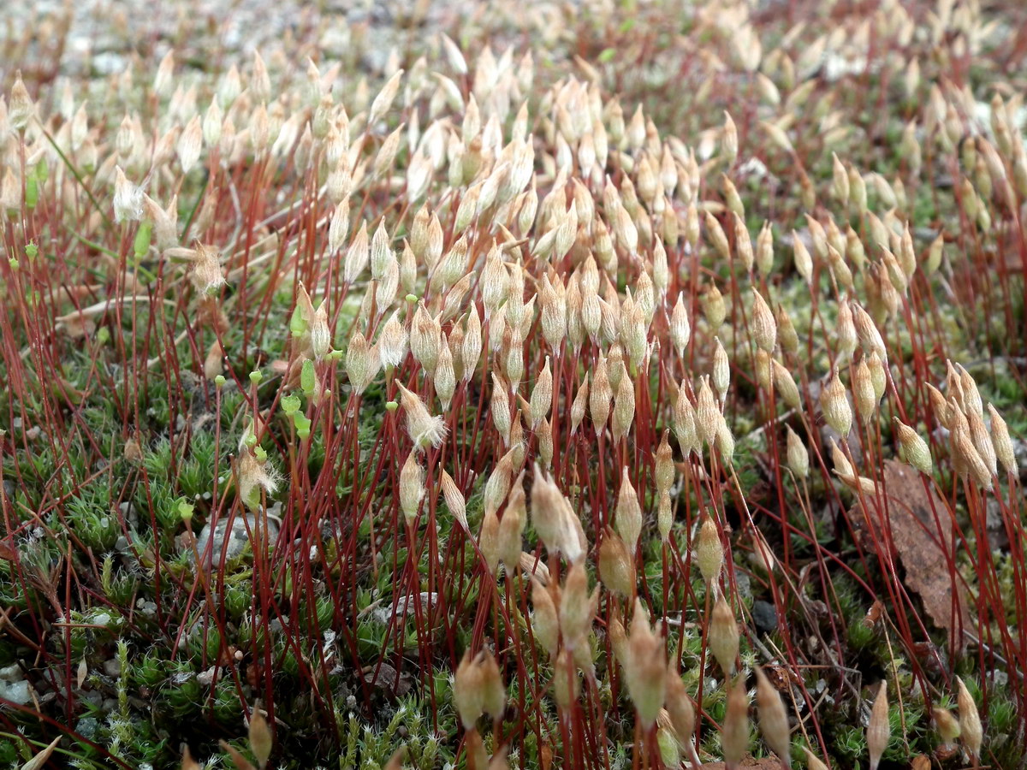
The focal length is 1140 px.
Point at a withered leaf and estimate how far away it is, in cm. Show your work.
Pixel: (921, 546)
Opposite edges: (887, 460), (960, 647)
Size in the image = sqrt((960 - 887)**2 + (647 - 460)**2) = 201 px
Physical size ~ 1.4 cm
Depth = focal length * physical size / size in the image = 1140 * 1.4 / 201 = 7.9 cm
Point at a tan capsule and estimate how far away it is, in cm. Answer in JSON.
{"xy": [645, 668], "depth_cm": 5.0}
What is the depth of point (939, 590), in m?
0.079
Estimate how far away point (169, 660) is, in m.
0.069
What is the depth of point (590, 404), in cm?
6.4
